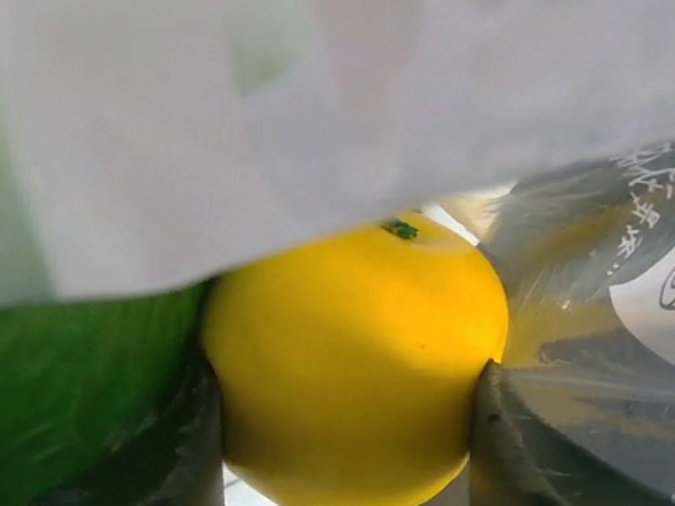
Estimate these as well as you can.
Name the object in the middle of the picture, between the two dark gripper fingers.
It is a round fruit that looks like an orange or other citrus.

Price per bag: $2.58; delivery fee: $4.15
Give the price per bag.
$2.58 per bag

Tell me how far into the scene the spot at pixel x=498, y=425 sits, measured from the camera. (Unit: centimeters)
9.7 cm

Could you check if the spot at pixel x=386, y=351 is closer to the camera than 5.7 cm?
Nope

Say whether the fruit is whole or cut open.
The fruit looks whole and uncut.

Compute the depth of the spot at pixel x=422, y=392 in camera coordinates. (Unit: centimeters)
11.3 cm

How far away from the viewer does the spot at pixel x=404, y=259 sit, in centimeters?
11.7 cm

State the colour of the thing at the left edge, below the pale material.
It is green.

